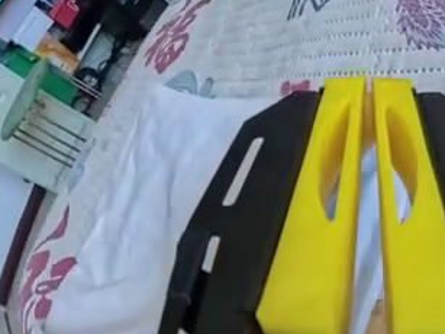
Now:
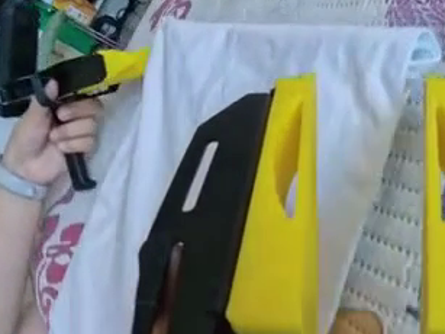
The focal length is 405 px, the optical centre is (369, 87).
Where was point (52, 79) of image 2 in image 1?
moved
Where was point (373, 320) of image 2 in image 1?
hidden
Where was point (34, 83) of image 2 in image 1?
moved
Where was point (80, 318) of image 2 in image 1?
out of view
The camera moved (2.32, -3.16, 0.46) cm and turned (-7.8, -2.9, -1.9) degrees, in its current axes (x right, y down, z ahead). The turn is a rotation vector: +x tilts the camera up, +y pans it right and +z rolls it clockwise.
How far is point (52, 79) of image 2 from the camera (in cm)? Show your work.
Match in image 1: it moved, so can't triangulate
Depth ≈ 32.9 cm
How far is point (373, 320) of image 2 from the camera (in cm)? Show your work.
Match in image 1: hidden, so can't triangulate
Depth ≈ 17.4 cm
